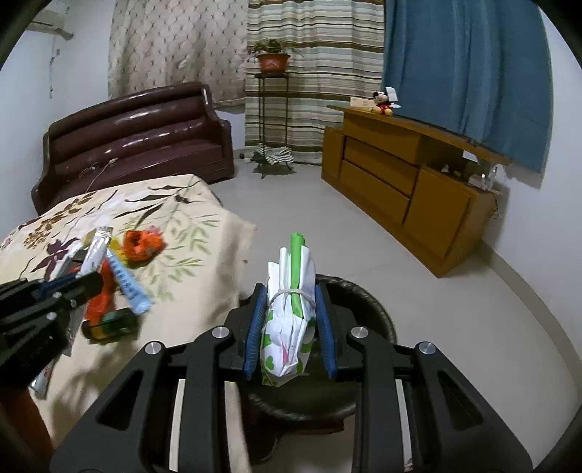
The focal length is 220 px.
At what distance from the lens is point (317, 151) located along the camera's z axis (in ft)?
7.12

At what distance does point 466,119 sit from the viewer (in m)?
1.00

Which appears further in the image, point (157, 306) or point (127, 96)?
point (127, 96)

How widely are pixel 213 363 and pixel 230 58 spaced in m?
2.63

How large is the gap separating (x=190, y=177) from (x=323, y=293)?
52.6cm

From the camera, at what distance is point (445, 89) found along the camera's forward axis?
1019 mm

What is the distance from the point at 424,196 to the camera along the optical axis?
988mm

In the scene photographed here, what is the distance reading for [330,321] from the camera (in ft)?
0.28

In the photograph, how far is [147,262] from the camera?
24.0cm

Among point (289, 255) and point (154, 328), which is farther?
point (154, 328)

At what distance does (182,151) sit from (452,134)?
2056 millimetres

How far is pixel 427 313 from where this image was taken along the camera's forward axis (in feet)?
2.74

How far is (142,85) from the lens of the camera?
1.57 metres

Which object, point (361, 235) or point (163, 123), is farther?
point (163, 123)

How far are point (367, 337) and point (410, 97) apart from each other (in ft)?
6.18

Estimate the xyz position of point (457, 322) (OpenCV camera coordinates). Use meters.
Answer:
(0.767, 0.406, 0.767)

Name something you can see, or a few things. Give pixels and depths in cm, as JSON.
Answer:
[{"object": "bin", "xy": [364, 302], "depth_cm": 34.0}]

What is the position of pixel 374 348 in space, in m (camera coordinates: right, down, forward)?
(0.029, 0.040, 0.068)
